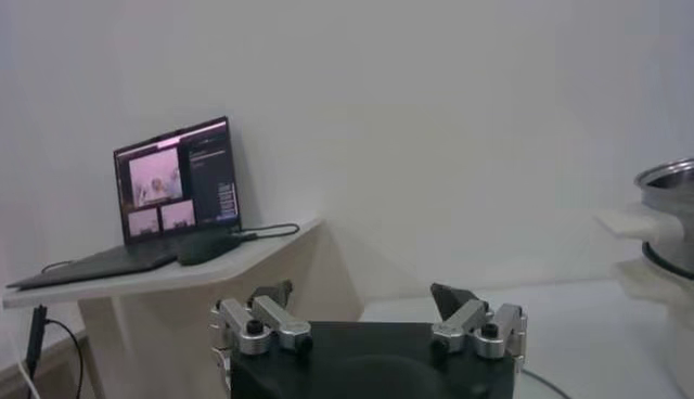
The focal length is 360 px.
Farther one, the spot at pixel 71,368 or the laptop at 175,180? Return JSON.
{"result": "spot at pixel 71,368"}
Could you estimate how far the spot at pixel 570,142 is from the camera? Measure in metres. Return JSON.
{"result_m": 0.611}
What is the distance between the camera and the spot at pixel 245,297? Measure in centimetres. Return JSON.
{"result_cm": 86.2}
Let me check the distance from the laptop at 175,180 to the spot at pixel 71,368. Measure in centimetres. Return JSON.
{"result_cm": 69.3}
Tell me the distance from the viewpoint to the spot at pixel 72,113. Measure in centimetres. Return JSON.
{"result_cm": 95.5}
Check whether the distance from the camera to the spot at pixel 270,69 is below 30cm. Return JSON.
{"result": false}
